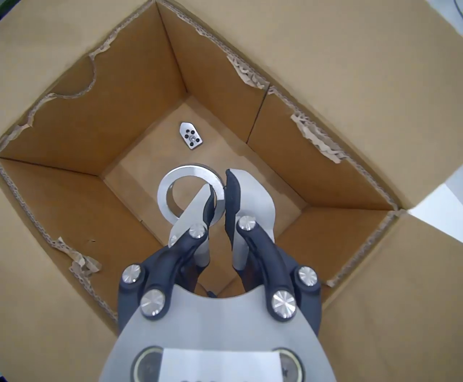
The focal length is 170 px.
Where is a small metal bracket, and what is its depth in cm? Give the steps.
Position in the image: (190, 135)
Opposite edges: (182, 122), (196, 146)
Size in the image = sqrt((196 - 182)^2 + (146 - 122)^2) = 28 px
Actual size: about 4.6 cm
Distance from the camera = focal length * actual size / size in the image = 170 * 4.6 / 28 = 27.9 cm
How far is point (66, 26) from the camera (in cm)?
15.1
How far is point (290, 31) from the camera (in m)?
0.127
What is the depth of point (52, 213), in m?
0.161
